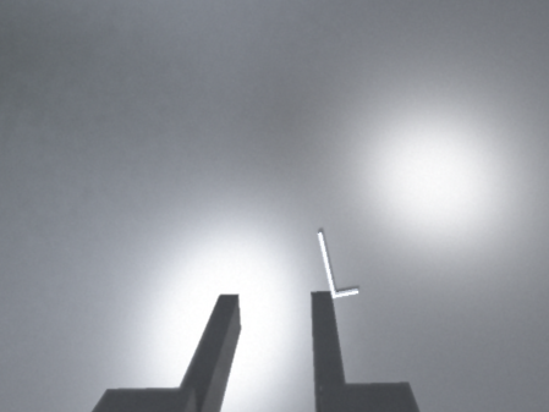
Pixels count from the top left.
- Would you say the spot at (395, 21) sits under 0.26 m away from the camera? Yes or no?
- Yes
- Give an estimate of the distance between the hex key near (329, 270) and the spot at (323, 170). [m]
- 0.060 m
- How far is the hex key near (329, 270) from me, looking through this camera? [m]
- 0.223 m
